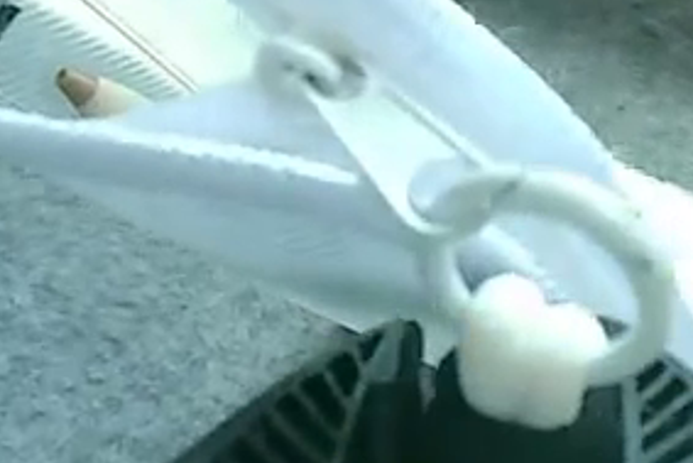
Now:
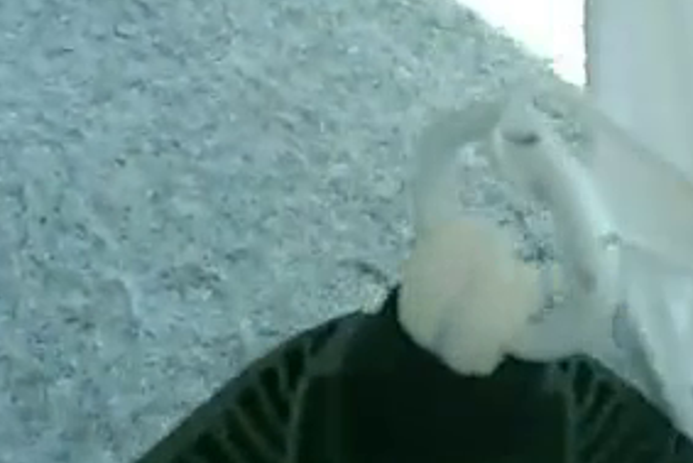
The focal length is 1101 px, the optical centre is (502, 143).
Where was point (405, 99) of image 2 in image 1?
hidden
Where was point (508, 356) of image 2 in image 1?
moved
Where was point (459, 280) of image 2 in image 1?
moved
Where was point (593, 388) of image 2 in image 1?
on the gripper
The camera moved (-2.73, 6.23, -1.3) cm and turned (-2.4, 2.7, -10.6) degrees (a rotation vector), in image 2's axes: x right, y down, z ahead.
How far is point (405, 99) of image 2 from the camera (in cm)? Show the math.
Same point in image 1: hidden, so can't triangulate
Estimated depth: about 31.8 cm
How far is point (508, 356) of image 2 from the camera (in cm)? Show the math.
Same point in image 1: it moved, so can't triangulate
Estimated depth: about 11.3 cm
